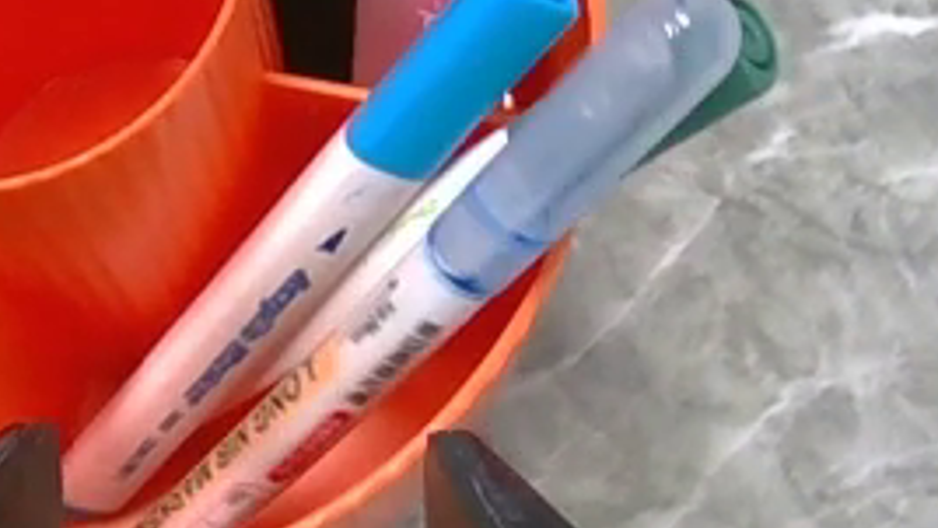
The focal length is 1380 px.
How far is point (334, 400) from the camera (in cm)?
18.2
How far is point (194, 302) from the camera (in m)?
0.194
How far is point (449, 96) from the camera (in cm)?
16.2
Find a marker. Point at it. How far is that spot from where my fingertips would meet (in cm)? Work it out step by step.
Where the fingertips would meet: at (232, 460), depth ~ 14.9 cm
Marker: at (502, 26), depth ~ 15.5 cm
Forward = object depth - fingertip depth = 15.5 - 14.9 = 0.6 cm
Right of the fingertips ~ 3.0 cm
Down from the fingertips ~ -4.8 cm
Straight-line distance = sqrt(forward**2 + right**2 + down**2) = sqrt(0.6**2 + 3.0**2 + (-4.8)**2) = 5.7 cm
